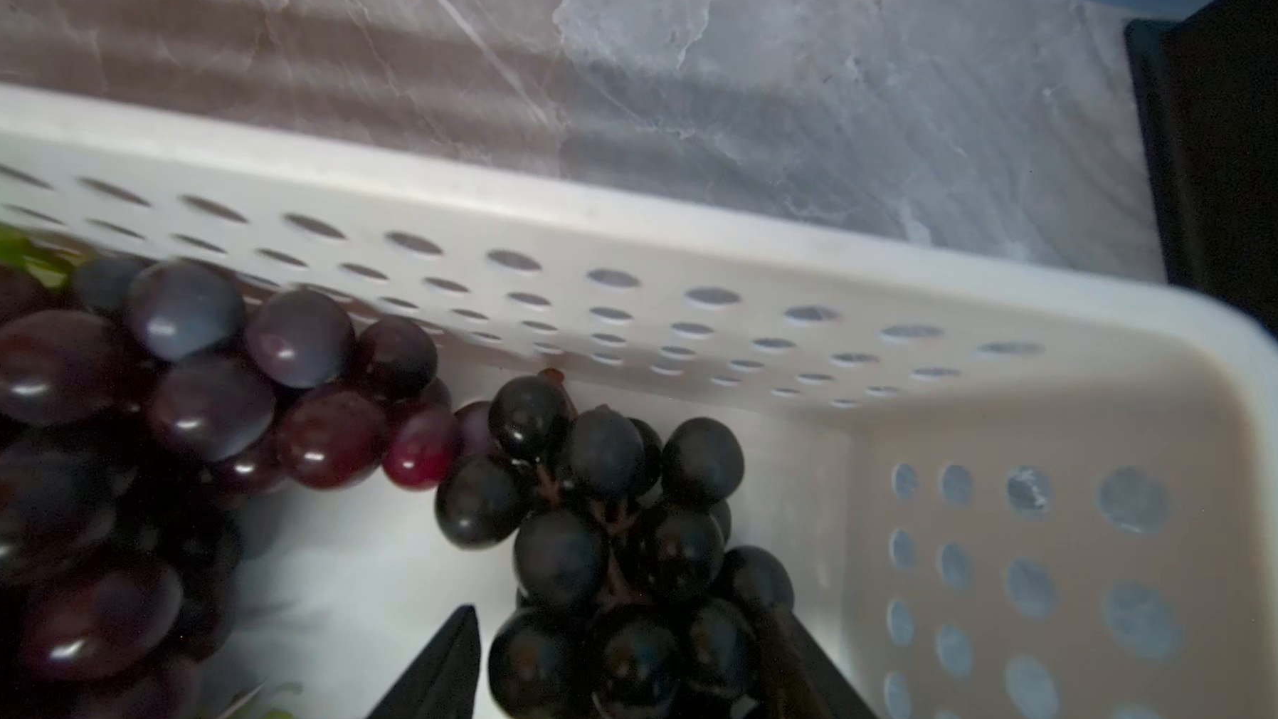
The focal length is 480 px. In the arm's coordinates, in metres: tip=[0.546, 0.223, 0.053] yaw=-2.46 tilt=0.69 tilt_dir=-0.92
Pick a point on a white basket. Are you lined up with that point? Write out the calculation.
White basket: pixel (1030, 487)
Spot straight below the gripper: (622, 631)
Gap right in the picture ≈ 0.070 m
Gap up in the picture ≈ 0.027 m
Picture right, in the arm's axes = (cos(yaw), sin(yaw)) = (cos(-2.46), sin(-2.46)) = (-0.777, -0.630)
Picture up, in the arm's axes = (-sin(yaw), cos(yaw)) = (0.630, -0.777)
Move = gap right * picture right + gap up * picture up = 0.070 * (-0.777, -0.630) + 0.027 * (0.630, -0.777) = (-0.037, -0.065) m
Target = tip + move = (0.546, 0.223) + (-0.037, -0.065) = (0.509, 0.158) m
Length of the move = sqrt((-0.037)^2 + (-0.065)^2) = 0.075 m
Lined up (within 0.02 m)? 0.075 >= 0.02, so no
